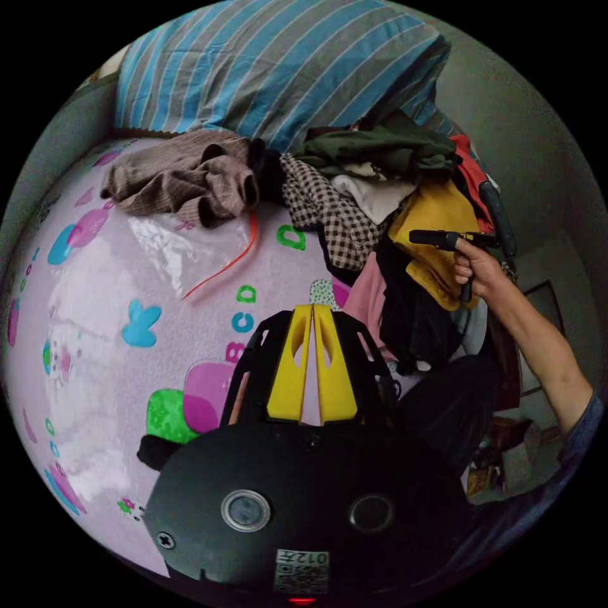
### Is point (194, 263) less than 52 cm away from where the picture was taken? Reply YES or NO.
YES.

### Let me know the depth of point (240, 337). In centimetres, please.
29.7

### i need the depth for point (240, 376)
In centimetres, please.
7.4

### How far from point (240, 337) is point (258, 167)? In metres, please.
0.374

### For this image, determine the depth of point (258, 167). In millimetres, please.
323

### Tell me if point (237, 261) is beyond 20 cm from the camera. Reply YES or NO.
YES.

